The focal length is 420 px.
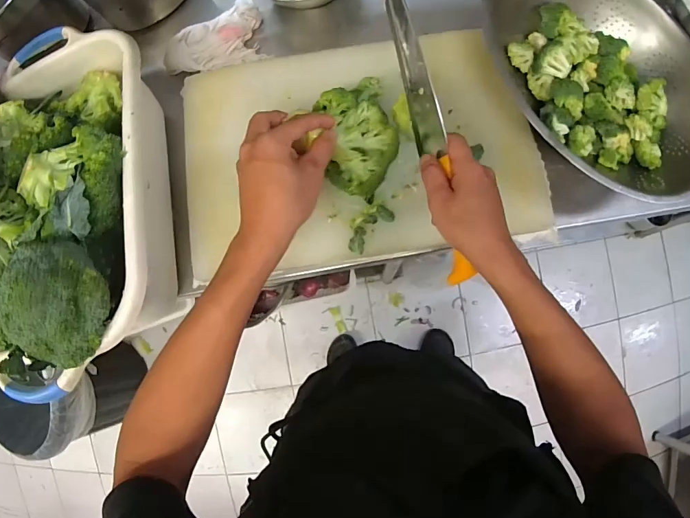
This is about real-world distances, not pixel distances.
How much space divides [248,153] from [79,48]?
31.9cm

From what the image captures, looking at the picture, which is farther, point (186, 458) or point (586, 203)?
point (586, 203)

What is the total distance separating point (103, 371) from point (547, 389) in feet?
3.851

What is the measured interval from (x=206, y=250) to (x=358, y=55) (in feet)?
1.165

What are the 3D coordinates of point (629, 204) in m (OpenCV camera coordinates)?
(0.437, -0.087, 0.535)

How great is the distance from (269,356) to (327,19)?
3.513 ft

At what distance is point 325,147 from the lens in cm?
37.7

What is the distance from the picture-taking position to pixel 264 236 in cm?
33.8

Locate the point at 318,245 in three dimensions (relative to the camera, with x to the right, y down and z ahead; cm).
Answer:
(-3.2, -1.6, 51.8)

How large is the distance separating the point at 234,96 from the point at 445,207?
0.330 metres

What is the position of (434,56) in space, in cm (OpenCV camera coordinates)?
(12.2, -27.2, 51.2)

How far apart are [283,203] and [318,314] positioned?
1.056 m

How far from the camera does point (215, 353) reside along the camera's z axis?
324mm

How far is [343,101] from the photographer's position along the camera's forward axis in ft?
1.438

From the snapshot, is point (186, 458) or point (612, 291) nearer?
point (186, 458)

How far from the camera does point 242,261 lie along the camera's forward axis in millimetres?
337

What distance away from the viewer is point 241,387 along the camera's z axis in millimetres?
1377

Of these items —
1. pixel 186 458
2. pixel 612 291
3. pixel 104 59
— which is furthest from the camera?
pixel 612 291

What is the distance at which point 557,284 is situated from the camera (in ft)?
4.385

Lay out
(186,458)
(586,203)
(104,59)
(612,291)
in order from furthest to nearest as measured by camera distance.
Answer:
(612,291), (586,203), (104,59), (186,458)

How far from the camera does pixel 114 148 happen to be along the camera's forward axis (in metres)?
0.373

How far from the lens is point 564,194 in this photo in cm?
54.2

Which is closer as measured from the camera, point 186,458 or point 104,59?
point 186,458
